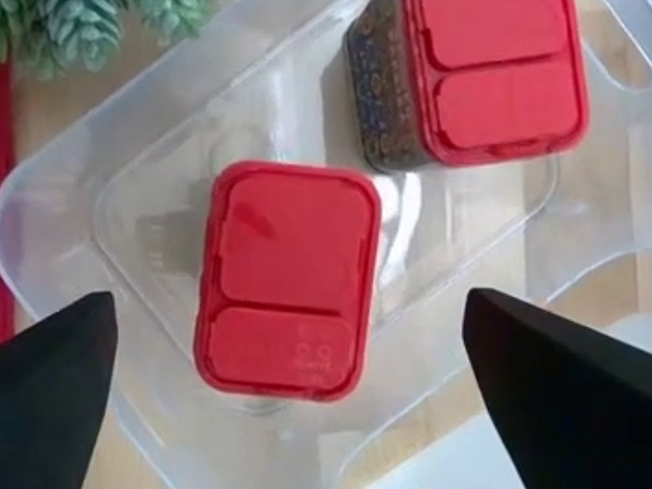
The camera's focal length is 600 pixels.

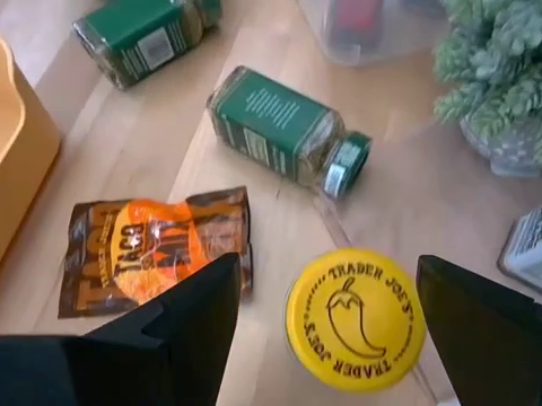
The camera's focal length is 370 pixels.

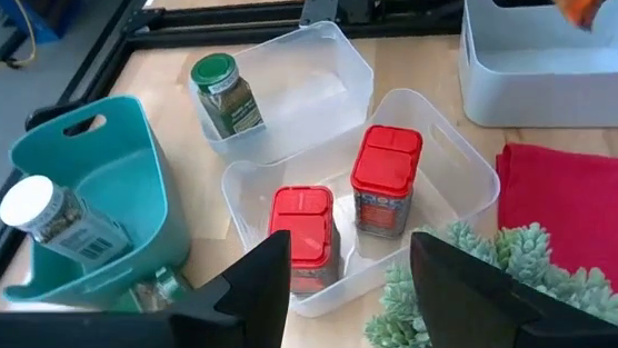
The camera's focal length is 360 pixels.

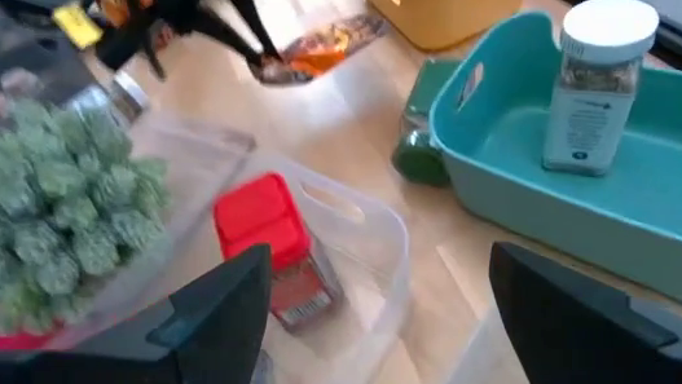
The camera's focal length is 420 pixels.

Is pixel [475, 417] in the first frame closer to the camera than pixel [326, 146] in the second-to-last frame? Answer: yes
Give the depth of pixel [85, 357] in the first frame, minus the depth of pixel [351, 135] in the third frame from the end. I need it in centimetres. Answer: -14.6 cm
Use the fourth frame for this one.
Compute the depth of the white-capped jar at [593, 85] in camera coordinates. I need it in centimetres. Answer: around 23.9 cm
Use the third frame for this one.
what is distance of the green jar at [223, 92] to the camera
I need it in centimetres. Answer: around 34.8 cm
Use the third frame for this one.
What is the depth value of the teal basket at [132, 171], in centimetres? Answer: around 43.2 cm
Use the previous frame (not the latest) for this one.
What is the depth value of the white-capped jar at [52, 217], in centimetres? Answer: around 29.1 cm
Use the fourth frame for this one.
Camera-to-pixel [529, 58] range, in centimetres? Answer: around 31.4 cm
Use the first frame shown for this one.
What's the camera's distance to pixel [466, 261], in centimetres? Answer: around 27.2 cm
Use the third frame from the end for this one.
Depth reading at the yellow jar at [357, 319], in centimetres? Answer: around 12.1 cm
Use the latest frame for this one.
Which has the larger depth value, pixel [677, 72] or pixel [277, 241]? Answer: pixel [677, 72]
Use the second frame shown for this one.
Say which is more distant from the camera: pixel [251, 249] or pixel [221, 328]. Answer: pixel [251, 249]
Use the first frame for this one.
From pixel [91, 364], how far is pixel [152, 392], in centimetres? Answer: around 17.7 cm
